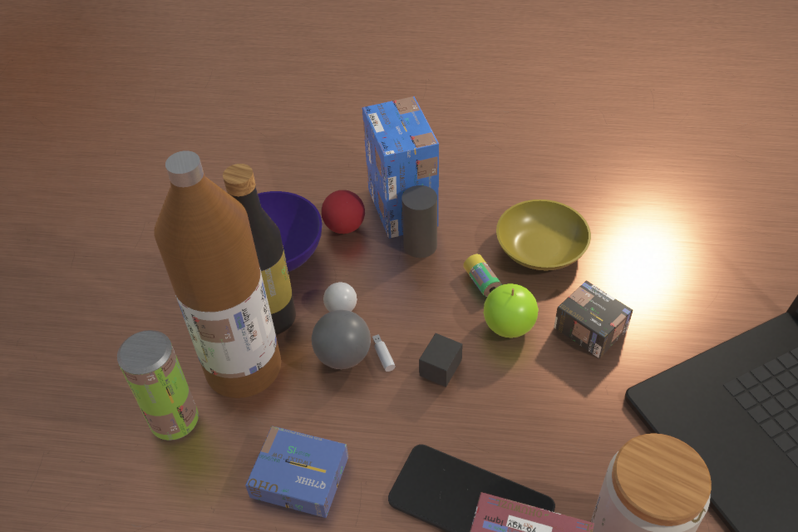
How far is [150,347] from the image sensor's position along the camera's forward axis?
82.2cm

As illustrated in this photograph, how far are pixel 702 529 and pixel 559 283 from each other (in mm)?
333

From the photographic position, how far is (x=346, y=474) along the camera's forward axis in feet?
2.866

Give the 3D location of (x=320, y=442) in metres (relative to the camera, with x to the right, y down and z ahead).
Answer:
(-0.081, 0.182, 0.866)

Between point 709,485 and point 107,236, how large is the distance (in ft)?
2.609

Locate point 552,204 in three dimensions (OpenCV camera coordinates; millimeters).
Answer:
(198, -80, 1086)

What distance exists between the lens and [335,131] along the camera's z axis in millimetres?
1239

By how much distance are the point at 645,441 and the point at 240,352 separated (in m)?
0.413

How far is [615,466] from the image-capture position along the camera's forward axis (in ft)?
2.343

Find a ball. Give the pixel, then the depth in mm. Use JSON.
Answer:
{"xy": [342, 211], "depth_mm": 1060}

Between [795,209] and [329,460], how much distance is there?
699mm

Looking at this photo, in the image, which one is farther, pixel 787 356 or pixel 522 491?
pixel 787 356

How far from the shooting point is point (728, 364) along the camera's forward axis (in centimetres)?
93.4

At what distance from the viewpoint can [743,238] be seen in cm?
107.5

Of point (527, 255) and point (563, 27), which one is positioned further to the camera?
point (563, 27)

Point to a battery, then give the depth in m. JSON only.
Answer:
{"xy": [481, 274], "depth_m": 1.015}

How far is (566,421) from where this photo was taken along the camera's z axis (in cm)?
90.7

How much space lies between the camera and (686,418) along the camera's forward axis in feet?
2.923

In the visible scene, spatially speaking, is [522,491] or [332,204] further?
[332,204]
